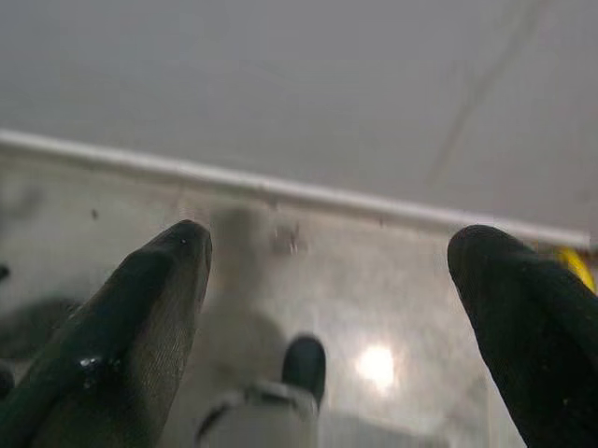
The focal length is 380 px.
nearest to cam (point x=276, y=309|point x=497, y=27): point x=497, y=27
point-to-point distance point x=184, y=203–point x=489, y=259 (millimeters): 679
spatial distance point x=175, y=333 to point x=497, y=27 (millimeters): 277
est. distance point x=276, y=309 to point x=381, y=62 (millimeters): 467
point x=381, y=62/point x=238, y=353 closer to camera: point x=381, y=62
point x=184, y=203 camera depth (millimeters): 709
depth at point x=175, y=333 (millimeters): 75
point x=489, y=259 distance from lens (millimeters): 83
